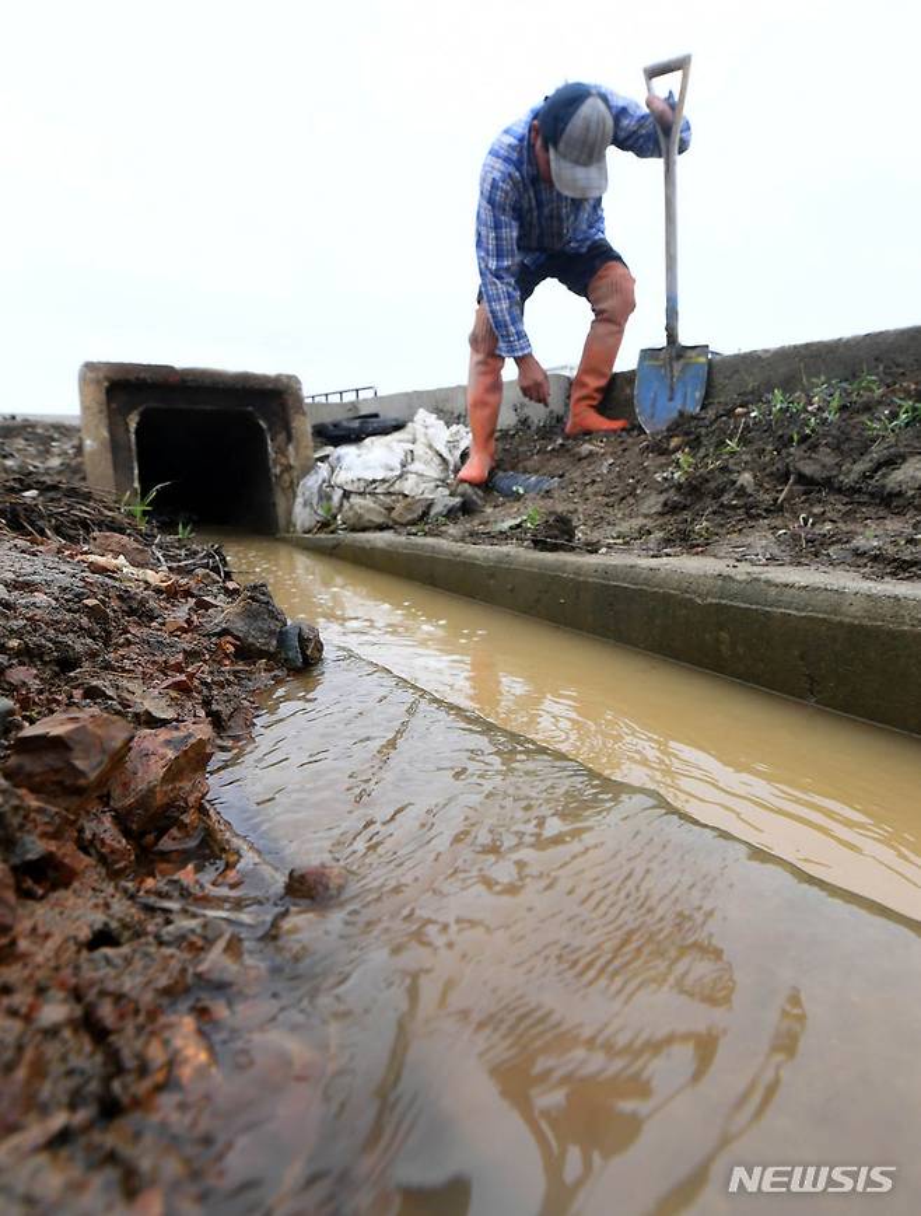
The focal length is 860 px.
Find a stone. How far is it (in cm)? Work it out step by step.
Pixel: (161, 776)
Edges: (123, 828), (202, 723)
Apparent span = √((202 − 123)² + (828 − 723)²) = 131 px
Physical span ≈ 12.2 cm
Depth = focal length × physical span / apparent span = 860 × 12.2 / 131 = 80.1 cm
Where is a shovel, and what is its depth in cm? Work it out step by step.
Pixel: (671, 360)
Edges: (662, 427), (671, 60)
Apparent span = √((671 − 662)² + (427 − 60)²) = 367 px
Physical span ≈ 99.4 cm
Depth = focal length × physical span / apparent span = 860 × 99.4 / 367 = 232.9 cm
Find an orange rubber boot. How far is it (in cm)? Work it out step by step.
Pixel: (601, 349)
Edges: (585, 433), (617, 262)
Apparent span = √((617 − 585)² + (433 − 262)²) = 174 px
Physical span ≈ 49.8 cm
Depth = focal length × physical span / apparent span = 860 × 49.8 / 174 = 246.1 cm
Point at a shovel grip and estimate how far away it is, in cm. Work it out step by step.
Pixel: (671, 198)
Edges: (671, 60), (671, 343)
Apparent span = 343 − 60 = 283 px
Physical span ≈ 76.2 cm
Depth = focal length × physical span / apparent span = 860 × 76.2 / 283 = 231.6 cm
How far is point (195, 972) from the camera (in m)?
0.679
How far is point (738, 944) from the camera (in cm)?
71.8
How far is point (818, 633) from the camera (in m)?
1.209
